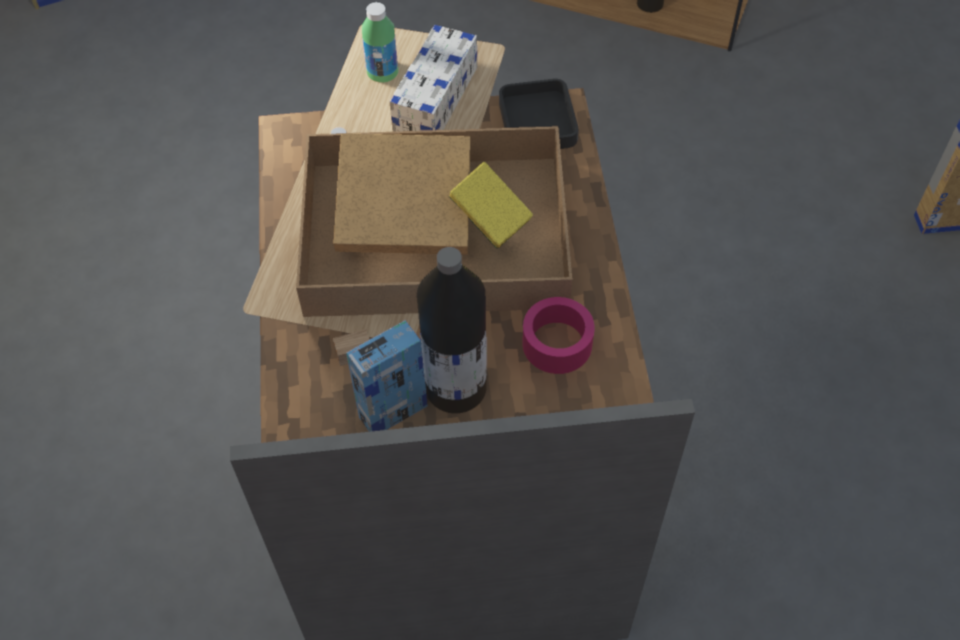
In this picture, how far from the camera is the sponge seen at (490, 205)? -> 1.71 metres or so.
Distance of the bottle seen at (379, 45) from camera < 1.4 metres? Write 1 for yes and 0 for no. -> 0
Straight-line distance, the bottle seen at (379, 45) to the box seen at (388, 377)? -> roughly 0.68 metres
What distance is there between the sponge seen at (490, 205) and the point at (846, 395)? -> It comes to 1.11 metres.
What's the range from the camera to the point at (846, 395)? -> Maybe 2.45 metres.
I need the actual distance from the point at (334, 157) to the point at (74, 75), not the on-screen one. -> Just about 1.44 metres.
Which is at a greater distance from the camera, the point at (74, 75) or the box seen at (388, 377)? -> The point at (74, 75) is the more distant one.
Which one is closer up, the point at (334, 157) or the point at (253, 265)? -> The point at (334, 157), it seems.
